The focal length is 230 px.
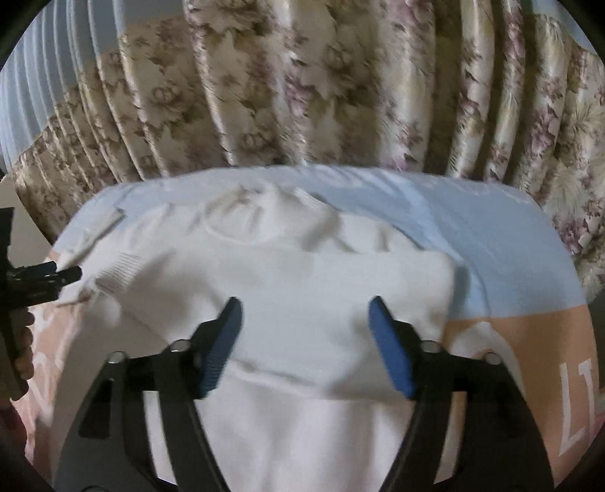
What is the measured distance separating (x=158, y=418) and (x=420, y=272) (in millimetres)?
248

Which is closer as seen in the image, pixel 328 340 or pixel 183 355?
pixel 183 355

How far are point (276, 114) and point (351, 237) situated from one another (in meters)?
0.451

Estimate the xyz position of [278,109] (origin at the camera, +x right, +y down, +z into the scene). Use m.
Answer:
(-0.061, -0.328, 0.510)

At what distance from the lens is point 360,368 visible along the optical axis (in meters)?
0.137

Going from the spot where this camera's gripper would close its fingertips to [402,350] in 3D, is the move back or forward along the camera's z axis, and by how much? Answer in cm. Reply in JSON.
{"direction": "back", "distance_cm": 5.9}

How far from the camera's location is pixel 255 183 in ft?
1.120

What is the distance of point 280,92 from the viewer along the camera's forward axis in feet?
1.534

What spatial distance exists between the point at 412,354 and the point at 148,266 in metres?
0.251

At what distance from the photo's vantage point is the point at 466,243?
215 mm

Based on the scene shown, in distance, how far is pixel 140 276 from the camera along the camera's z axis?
0.209m

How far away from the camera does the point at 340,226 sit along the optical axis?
24.6 centimetres

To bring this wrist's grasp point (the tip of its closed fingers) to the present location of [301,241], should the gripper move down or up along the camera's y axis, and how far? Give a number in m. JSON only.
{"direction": "up", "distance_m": 0.037}

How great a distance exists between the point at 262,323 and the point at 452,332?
0.534 ft

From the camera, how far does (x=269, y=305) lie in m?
0.189

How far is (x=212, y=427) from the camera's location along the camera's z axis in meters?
0.124

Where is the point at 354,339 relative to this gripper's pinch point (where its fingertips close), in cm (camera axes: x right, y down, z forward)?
(3.6, 3.2, 2.3)

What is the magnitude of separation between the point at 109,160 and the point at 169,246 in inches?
26.78

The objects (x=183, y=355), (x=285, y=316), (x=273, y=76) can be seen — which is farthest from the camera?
(x=273, y=76)

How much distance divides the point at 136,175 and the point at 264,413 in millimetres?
836

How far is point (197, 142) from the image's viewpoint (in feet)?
1.960

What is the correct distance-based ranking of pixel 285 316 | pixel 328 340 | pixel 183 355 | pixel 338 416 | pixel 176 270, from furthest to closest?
pixel 176 270
pixel 285 316
pixel 328 340
pixel 338 416
pixel 183 355

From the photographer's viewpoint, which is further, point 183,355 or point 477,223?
point 477,223

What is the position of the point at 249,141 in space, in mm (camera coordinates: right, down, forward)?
(-138, -260, 557)

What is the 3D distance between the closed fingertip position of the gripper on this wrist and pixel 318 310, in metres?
0.050

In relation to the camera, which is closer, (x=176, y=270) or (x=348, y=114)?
(x=176, y=270)

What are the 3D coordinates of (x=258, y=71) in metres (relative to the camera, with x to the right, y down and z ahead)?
(-0.105, -0.404, 0.441)
